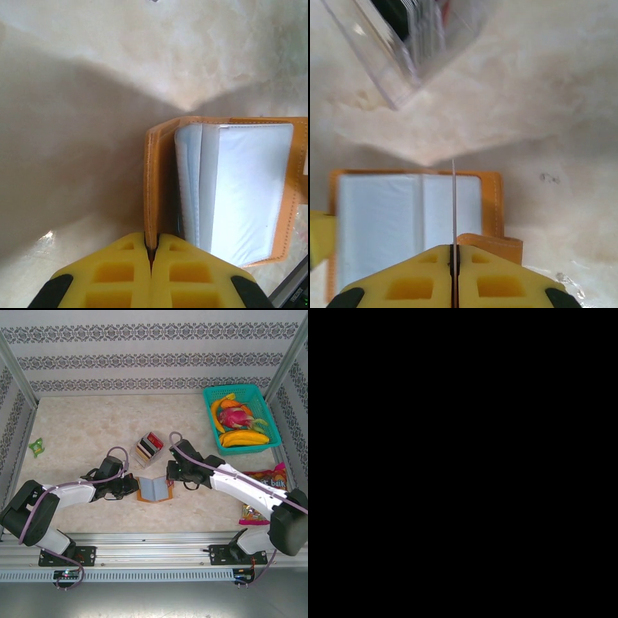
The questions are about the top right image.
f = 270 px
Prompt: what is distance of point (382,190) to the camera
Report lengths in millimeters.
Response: About 203 millimeters.

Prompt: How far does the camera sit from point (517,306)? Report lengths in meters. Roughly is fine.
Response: About 0.06 meters.

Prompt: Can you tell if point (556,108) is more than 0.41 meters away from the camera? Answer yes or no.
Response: No.

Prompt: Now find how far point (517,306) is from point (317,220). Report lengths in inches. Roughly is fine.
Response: About 7 inches.

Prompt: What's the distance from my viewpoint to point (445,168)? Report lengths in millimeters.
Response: About 220 millimeters.

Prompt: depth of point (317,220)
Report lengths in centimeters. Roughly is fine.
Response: About 18 centimeters.

